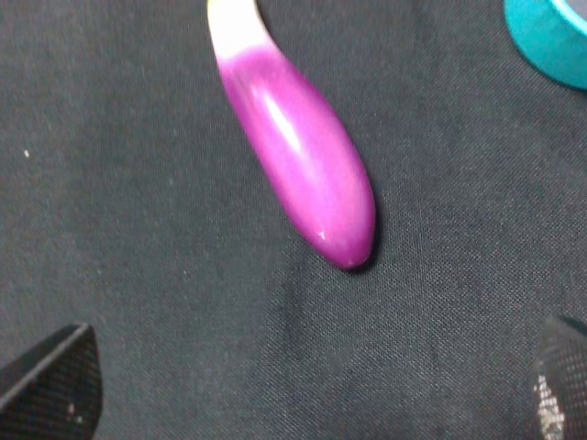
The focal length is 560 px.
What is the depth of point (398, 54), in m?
0.33
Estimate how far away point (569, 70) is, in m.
0.30
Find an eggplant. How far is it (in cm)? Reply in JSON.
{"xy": [297, 156], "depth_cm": 29.3}
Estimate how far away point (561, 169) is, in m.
0.32
